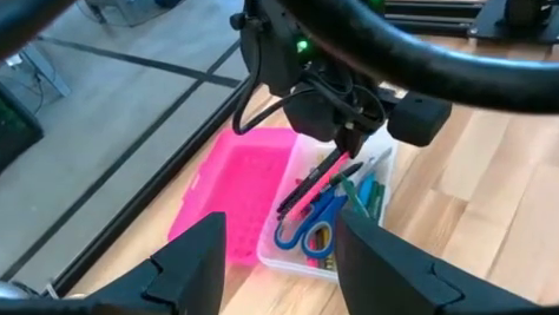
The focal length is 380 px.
Q: which one closer to camera, pixel column 532, row 31 or pixel column 353, row 250?
A: pixel column 353, row 250
Q: I'd like the distance from the camera to pixel column 57, row 107.
A: 110.6 inches
Q: For pixel column 78, row 215 and pixel column 553, row 189, which is farther from the camera?
A: pixel column 78, row 215
Q: How far is pixel column 52, row 84 from me, looking through this camera?
A: 110.9 inches
